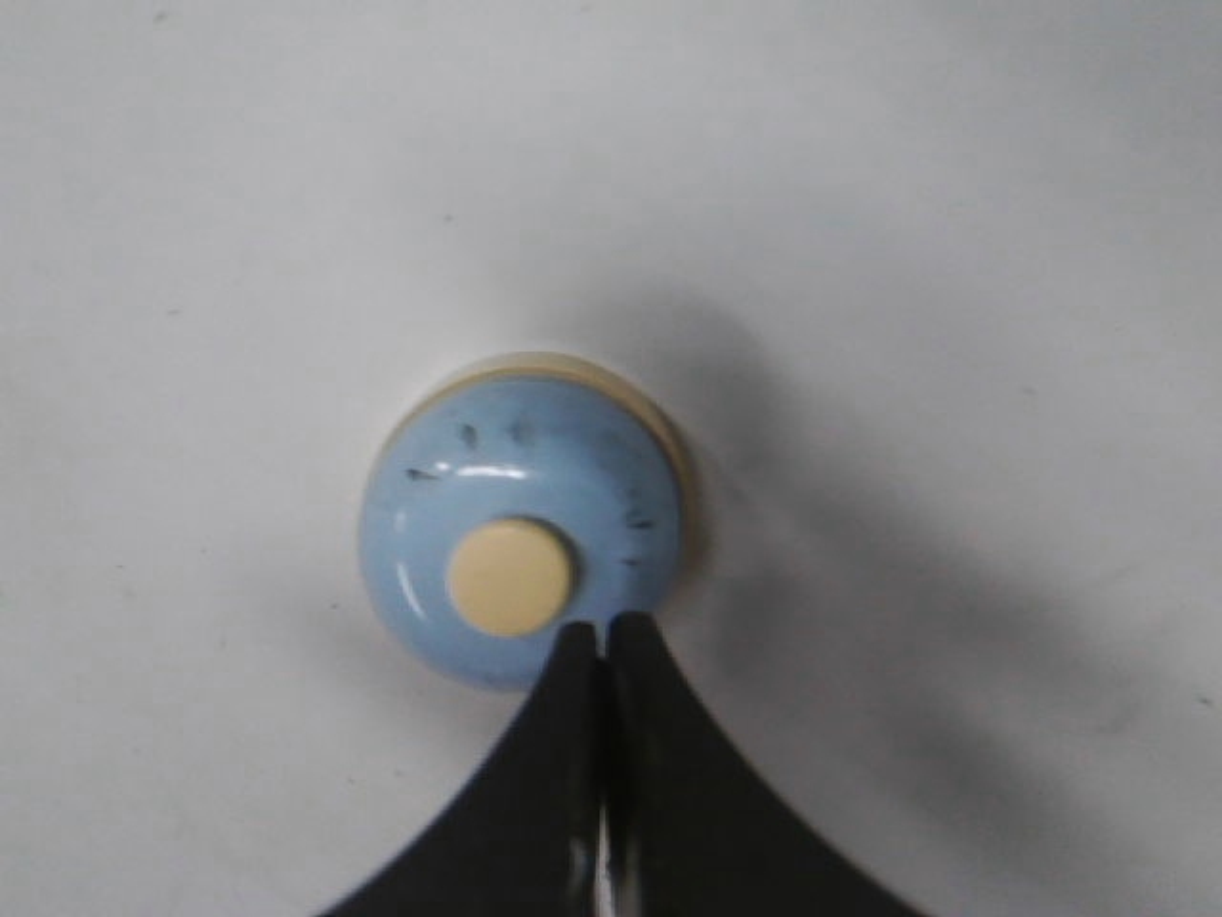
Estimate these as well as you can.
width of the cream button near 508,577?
2.0 centimeters
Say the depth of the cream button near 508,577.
14.8 centimeters
